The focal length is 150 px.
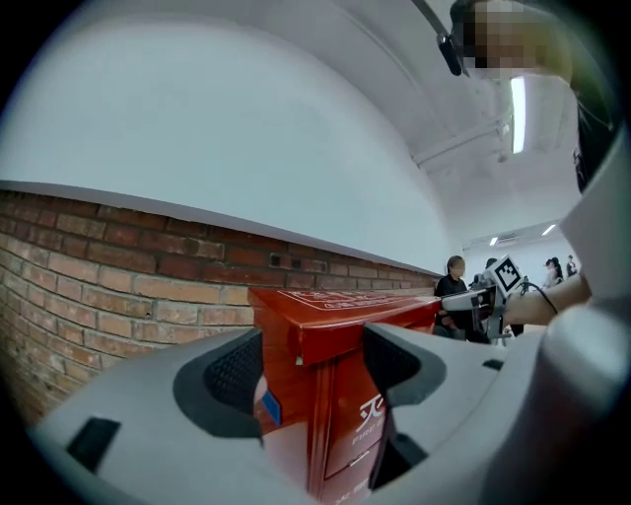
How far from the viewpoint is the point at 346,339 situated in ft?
0.28

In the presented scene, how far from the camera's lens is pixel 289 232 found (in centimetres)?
35.8

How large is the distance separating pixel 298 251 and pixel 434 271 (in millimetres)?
1329

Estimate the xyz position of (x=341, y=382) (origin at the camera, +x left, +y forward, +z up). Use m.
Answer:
(-0.019, 0.089, -0.097)

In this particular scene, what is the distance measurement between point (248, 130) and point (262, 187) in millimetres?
185

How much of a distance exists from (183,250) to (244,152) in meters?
0.29

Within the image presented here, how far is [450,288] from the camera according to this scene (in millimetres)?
1353

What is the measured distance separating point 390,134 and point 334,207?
132.4 centimetres

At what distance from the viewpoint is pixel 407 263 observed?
2.455 feet

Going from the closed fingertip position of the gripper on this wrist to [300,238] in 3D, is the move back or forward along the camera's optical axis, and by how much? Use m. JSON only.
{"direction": "forward", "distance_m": 0.289}

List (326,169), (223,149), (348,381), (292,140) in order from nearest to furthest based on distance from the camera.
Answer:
(348,381) < (223,149) < (292,140) < (326,169)

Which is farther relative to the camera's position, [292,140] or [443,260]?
[443,260]

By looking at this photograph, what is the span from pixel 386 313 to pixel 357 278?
590mm

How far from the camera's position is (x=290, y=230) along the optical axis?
34.9 centimetres

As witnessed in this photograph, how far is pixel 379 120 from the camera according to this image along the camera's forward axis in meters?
0.99

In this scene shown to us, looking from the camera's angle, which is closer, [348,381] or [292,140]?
[348,381]

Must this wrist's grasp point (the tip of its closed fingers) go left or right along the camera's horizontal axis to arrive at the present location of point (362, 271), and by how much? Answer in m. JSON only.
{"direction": "right", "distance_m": 0.218}

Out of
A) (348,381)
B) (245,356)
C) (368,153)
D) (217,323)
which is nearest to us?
(245,356)

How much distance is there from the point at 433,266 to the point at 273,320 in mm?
1505

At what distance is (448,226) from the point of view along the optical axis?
7.775 feet

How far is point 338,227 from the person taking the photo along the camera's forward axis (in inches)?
17.68

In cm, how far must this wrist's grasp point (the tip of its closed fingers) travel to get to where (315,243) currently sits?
33.5

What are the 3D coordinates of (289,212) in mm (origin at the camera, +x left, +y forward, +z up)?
(65, 353, 98)

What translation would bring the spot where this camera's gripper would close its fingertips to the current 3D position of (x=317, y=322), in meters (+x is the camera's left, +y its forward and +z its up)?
(0.007, -0.026, 0.012)

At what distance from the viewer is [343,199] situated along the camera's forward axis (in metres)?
0.48

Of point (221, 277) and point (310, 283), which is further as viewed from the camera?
point (310, 283)

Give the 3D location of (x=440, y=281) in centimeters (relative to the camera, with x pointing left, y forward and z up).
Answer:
(-153.3, 150.9, -36.0)
